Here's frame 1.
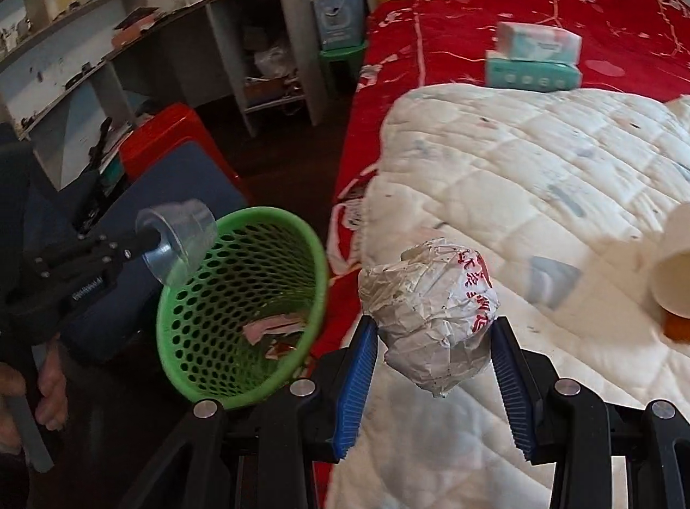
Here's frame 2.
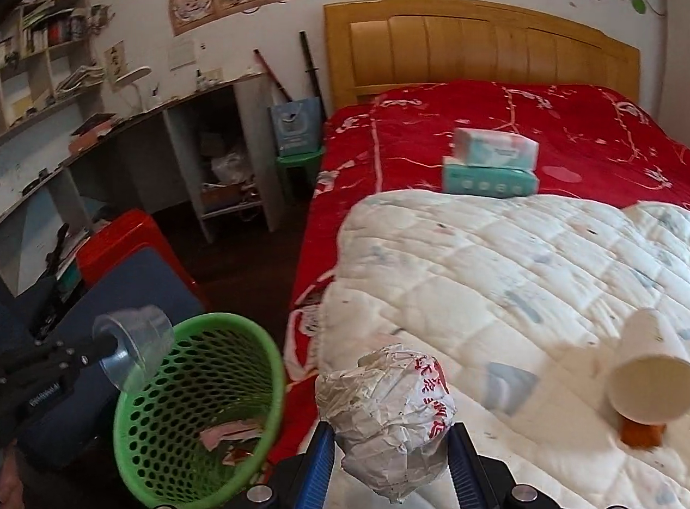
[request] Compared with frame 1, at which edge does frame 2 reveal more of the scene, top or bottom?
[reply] Top
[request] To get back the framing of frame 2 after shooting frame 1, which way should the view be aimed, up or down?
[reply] Up
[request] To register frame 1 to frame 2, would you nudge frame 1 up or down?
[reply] Down
